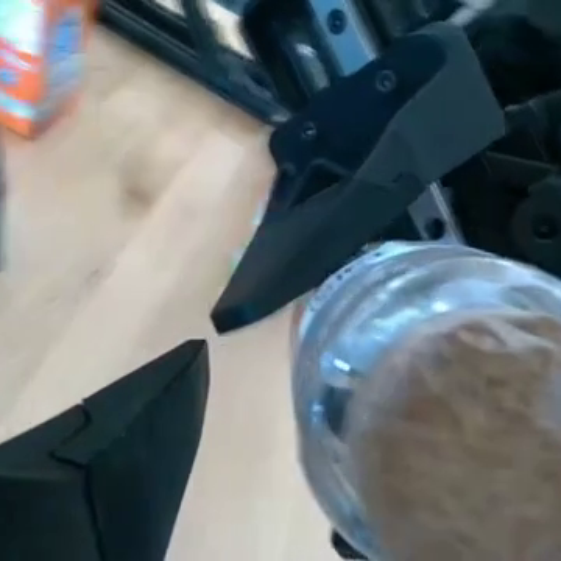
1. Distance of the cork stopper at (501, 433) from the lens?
Depth: 2.2 inches.
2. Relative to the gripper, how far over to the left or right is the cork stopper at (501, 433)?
My estimate is 0.4 inches to the right.
